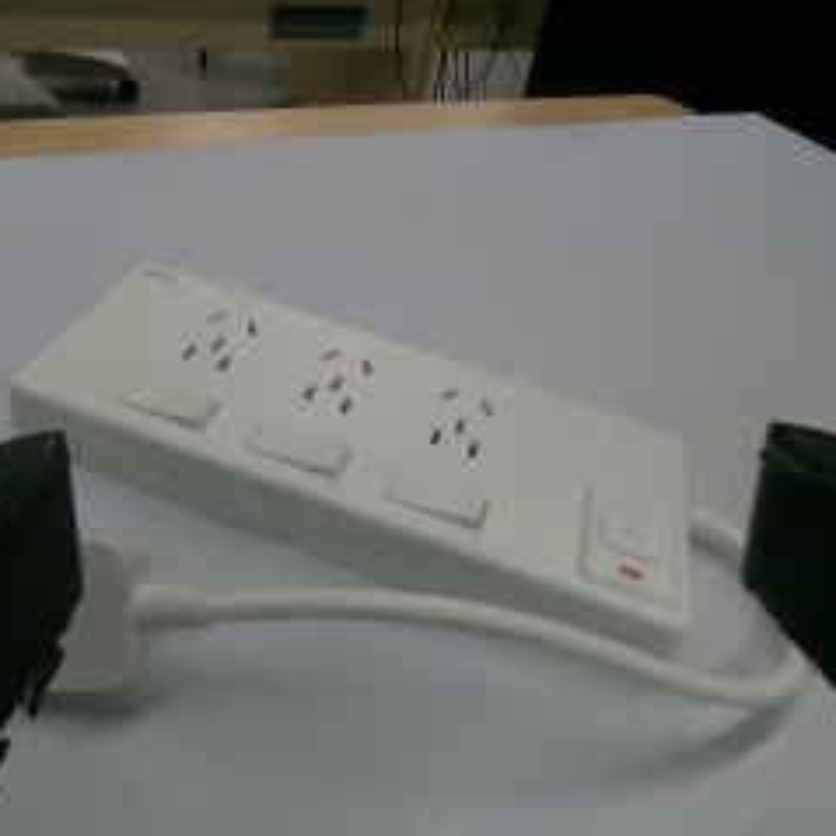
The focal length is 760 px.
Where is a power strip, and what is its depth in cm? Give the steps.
Position in the image: (452, 480)
Endpoints: (46, 347), (686, 561)
Apparent span = sqrt((686 - 46)**2 + (561 - 347)**2) = 675 px
Physical span ~ 21.0 cm
Depth = focal length * physical span / apparent span = 760 * 21.0 / 675 = 23.6 cm
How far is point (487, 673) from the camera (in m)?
0.213
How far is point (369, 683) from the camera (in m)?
0.205
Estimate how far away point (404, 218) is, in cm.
41.3
